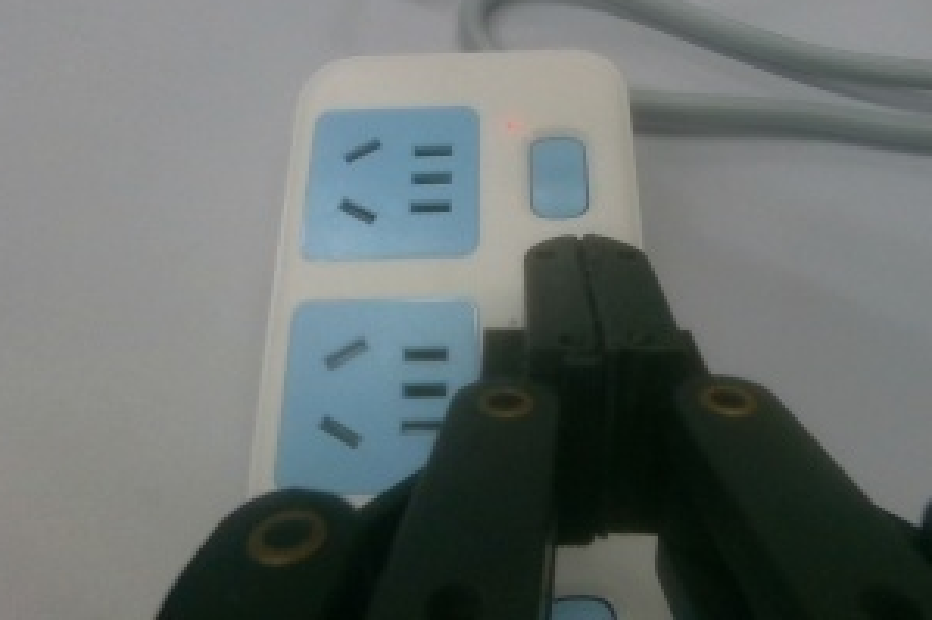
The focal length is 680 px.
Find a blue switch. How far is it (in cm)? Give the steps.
Position in the image: (556, 172)
Endpoints: (531, 179), (587, 179)
Apparent span = 587 - 531 = 56 px
Physical span ≈ 1.1 cm
Depth = focal length × physical span / apparent span = 680 × 1.1 / 56 = 13.4 cm
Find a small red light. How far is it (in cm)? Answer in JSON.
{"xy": [515, 126], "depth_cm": 13.9}
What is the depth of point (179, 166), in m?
0.170
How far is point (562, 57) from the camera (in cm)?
14.6
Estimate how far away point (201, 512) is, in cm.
13.9
